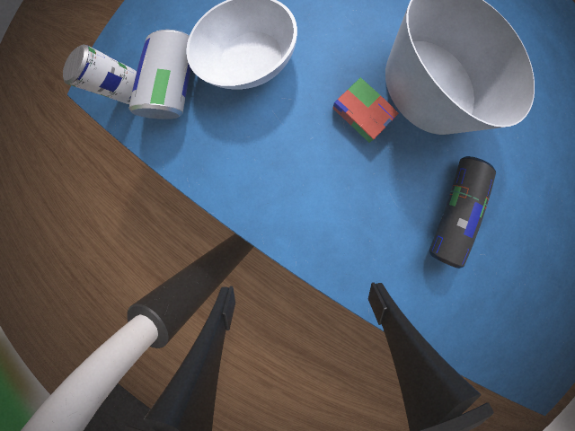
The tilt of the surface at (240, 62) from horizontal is 0°.
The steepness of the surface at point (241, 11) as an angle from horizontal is 72°.
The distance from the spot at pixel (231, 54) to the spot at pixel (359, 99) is 18.4 cm.
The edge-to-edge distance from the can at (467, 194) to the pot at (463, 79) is 3.0 cm.
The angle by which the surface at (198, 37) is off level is 79°.
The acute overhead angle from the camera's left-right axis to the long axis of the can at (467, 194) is 71°.
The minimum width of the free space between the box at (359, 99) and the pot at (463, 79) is 1.2 cm.
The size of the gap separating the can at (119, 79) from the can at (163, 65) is 1.8 cm.
